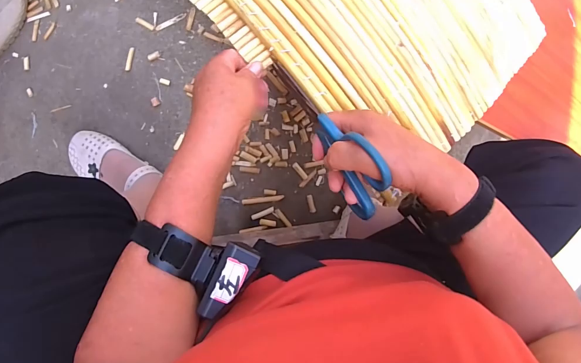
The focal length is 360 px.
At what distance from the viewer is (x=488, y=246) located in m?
0.27

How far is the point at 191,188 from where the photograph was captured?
0.28 meters

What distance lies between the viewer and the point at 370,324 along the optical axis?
22.4cm

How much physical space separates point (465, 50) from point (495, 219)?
233 millimetres

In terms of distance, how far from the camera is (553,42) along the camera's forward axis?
1.520 ft

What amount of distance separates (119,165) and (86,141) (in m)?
0.07

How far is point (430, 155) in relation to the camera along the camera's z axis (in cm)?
28.3

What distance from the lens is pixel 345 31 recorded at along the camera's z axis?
14.10 inches

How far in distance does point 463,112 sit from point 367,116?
17.9cm

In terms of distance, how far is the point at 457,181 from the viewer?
0.28m

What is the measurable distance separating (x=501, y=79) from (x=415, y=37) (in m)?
0.15

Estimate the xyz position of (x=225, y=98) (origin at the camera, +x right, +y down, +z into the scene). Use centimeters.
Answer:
(-5.4, -6.9, 29.3)

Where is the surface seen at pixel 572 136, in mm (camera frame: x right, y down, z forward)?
(519, -75, 508)

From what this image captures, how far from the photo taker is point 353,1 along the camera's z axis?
13.95 inches

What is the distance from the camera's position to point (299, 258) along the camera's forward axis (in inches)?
13.56

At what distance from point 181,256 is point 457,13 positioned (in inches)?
16.44

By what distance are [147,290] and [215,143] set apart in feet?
0.43

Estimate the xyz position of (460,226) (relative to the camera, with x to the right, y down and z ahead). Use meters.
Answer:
(0.147, 0.039, 0.285)
